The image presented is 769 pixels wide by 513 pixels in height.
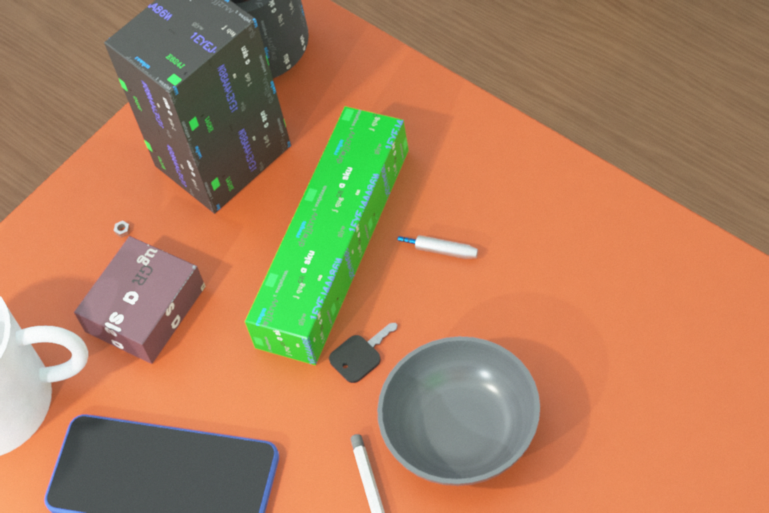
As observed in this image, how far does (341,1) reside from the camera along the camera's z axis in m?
2.30

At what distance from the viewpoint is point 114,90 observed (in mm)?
2261

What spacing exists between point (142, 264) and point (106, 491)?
0.16m

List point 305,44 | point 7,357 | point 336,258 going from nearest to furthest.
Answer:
1. point 7,357
2. point 336,258
3. point 305,44

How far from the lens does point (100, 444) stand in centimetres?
100.3

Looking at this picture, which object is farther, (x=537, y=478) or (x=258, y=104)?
(x=258, y=104)

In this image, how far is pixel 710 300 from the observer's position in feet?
3.34

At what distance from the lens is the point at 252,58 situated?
3.357ft

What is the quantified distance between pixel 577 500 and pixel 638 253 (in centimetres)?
18.1

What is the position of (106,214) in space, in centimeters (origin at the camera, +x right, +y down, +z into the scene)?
(-19.7, -3.0, 110.8)

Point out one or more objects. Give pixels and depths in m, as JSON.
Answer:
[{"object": "key", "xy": [359, 355], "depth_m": 1.021}, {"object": "mug", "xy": [30, 376], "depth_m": 0.996}]

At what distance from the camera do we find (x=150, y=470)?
0.99m

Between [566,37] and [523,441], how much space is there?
1.34m

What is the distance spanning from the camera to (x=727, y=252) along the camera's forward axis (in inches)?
40.74

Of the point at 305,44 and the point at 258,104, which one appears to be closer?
the point at 258,104

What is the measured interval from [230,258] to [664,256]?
0.968ft

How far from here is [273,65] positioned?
113.6 centimetres

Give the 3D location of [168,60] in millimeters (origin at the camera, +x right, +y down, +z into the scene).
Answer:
(-137, -124, 991)
